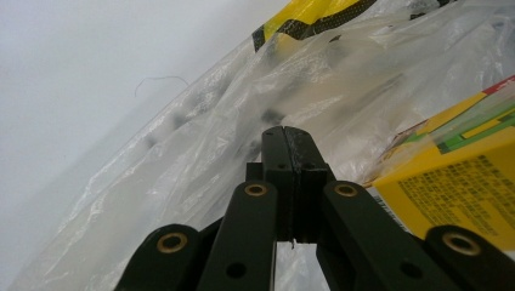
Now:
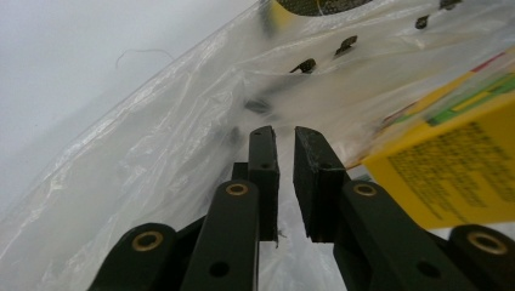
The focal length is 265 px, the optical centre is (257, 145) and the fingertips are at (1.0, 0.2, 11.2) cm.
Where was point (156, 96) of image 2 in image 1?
[174, 118]
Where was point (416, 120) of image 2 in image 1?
[428, 142]
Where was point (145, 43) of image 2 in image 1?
[161, 70]
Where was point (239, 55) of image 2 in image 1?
[247, 74]
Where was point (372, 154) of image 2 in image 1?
[383, 175]
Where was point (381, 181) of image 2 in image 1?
[392, 203]
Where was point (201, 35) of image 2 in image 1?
[213, 60]
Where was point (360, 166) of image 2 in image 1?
[371, 187]
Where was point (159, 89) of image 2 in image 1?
[177, 111]
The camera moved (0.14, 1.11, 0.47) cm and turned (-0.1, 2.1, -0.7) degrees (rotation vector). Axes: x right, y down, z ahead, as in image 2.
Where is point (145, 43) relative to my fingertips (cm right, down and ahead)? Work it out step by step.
Match in image 1: (161, 70)
Lens distortion: small
Without the rotation = (161, 70) rotated by (0.1, -2.1, 0.7) degrees = (151, 67)
Shift in y = 67 - 43 = 24 px
Pixels from centre = 67 - 145 = -78 px
Depth = (focal length * move down - pixels from centre * move ahead) / shift = (265 * 1.11 - (-78) * 0.47) / 24 = (294.15 - (-36.66)) / 24 = 330.81 / 24 = 13.8 cm
Right of the camera = (x - centre x) * depth / focal length = (145 - 257) * 13.8 / 265 = -5.8 cm
Down from the camera = (y - centre y) * depth / focal length = (43 - 145) * 13.8 / 265 = -5.3 cm
Offset = (right, down, depth) - fingertips = (-5.8, -5.3, 13.8) - (1.0, 0.2, 11.2) = (-6.8, -5.5, 2.6) cm
Between the fingers? no
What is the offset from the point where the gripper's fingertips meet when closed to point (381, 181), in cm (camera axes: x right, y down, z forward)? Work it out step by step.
Match in image 1: (392, 203)
Lens distortion: small
Without the rotation = (392, 203) rotated by (0.1, -2.1, 0.7) degrees = (379, 203)
Shift in y = 203 - 181 = 22 px
Pixels from centre = 203 - 145 = 58 px
Depth = (focal length * move down - pixels from centre * move ahead) / shift = (265 * 1.11 - 58 * 0.47) / 22 = (294.15 - 27.26) / 22 = 266.89 / 22 = 12.1 cm
Right of the camera = (x - centre x) * depth / focal length = (381 - 257) * 12.1 / 265 = 5.7 cm
Down from the camera = (y - centre y) * depth / focal length = (181 - 145) * 12.1 / 265 = 1.6 cm
Offset = (right, down, depth) - fingertips = (5.7, 1.6, 12.1) - (1.0, 0.2, 11.2) = (4.7, 1.4, 0.9) cm
Between the fingers? maybe
